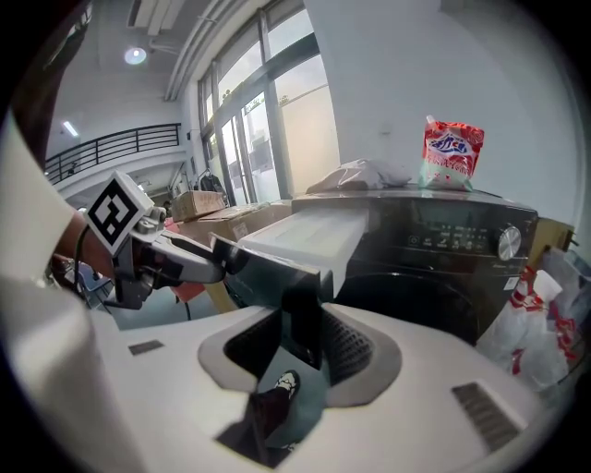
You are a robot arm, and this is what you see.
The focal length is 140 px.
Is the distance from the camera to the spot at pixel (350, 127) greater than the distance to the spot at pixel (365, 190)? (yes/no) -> yes
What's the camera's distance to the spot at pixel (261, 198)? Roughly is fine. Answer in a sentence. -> The spot at pixel (261, 198) has a depth from the camera of 2.28 meters.
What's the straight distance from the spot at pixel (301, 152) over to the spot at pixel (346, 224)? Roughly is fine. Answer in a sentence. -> A string stretched from the spot at pixel (301, 152) to the spot at pixel (346, 224) would measure 1.69 meters.
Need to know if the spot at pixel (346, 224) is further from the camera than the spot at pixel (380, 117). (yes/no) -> no
